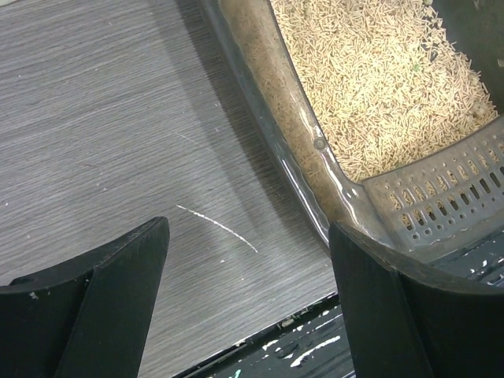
the litter box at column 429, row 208 depth along approach from the fingertips: 0.045 metres
left/right shift for the litter box: 0.126 metres right
